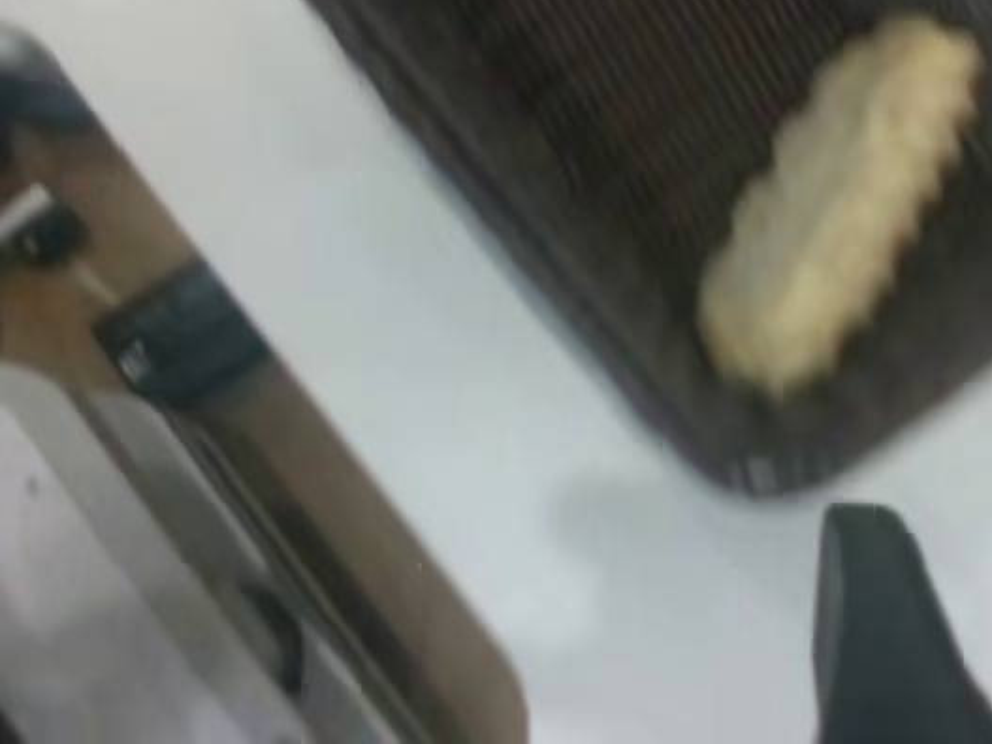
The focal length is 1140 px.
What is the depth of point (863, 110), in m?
0.39
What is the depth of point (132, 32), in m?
0.46
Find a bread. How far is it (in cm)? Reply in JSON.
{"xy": [800, 274], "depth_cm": 37.3}
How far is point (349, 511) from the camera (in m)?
1.20
